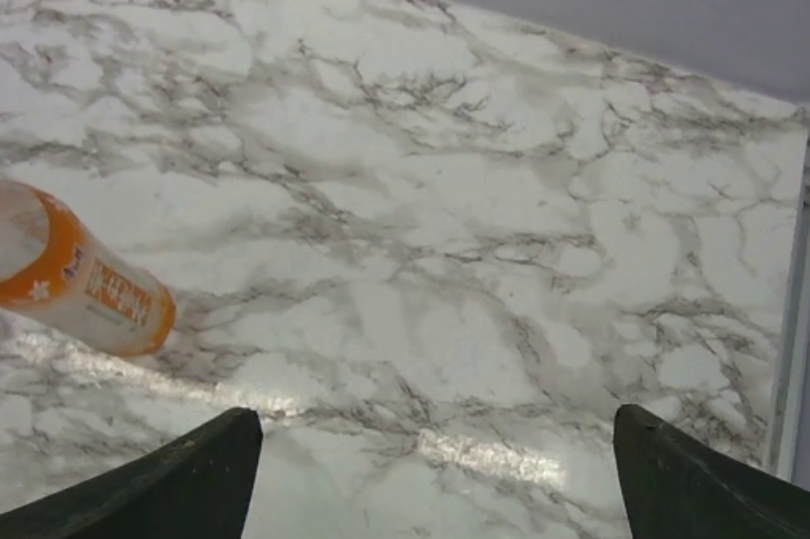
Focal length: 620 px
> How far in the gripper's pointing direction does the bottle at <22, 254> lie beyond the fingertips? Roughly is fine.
approx. 14 centimeters
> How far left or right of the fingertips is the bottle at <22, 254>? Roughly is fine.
20 centimeters left
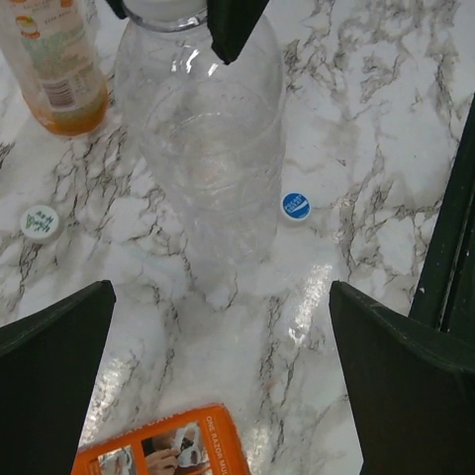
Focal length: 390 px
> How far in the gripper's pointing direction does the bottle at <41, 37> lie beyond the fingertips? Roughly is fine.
approx. 17 centimeters
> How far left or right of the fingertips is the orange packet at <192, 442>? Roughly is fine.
2 centimeters left
